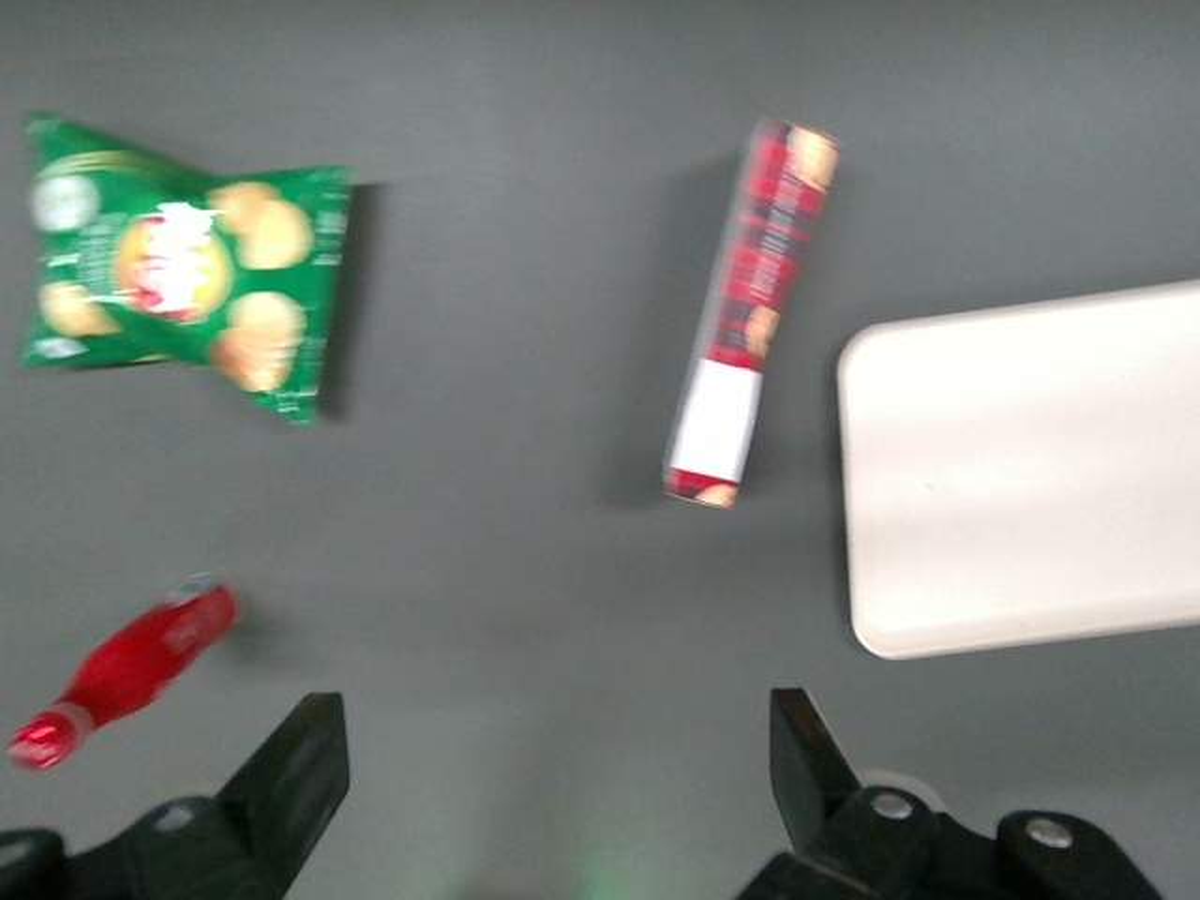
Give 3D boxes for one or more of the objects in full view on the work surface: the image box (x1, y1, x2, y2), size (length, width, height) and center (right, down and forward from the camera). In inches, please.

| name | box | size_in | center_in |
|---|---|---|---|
| green chip bag | [22, 112, 351, 422] | [7.9, 6.5, 3.1] | [-10.9, -4.7, 19.3] |
| red soda bottle | [8, 574, 238, 769] | [1.8, 1.7, 7.3] | [-12.0, 5.4, 19.4] |

